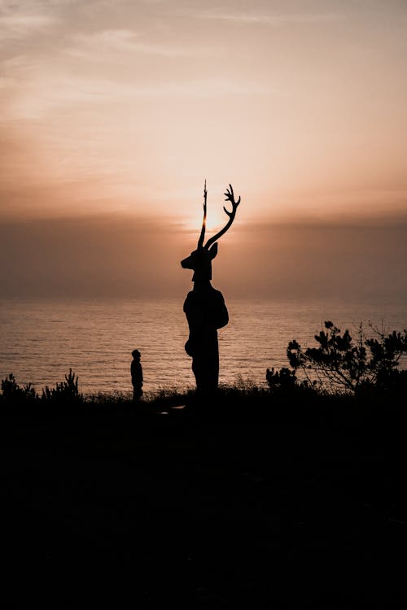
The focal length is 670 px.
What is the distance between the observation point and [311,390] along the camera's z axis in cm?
1655

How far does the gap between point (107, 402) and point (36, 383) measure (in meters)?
61.8

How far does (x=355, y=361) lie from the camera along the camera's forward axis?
23016 mm

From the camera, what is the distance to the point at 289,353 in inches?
907

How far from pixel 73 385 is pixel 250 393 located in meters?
4.87

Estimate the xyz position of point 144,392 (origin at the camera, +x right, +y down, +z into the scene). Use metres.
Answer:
(-2.07, 3.07, 23.67)

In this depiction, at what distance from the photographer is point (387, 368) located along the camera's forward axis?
864 inches

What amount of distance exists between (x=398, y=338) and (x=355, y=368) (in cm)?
199

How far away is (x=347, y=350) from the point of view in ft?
75.5

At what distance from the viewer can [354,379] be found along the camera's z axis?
22.9 meters

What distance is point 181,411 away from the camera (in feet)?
50.7

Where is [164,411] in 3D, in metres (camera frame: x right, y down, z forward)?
(-0.90, 2.46, 15.61)

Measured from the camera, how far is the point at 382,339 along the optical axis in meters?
22.6

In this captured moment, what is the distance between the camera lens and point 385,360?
22.0 m

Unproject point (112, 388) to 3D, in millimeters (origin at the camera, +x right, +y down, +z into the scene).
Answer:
(-9953, 9149, 73875)
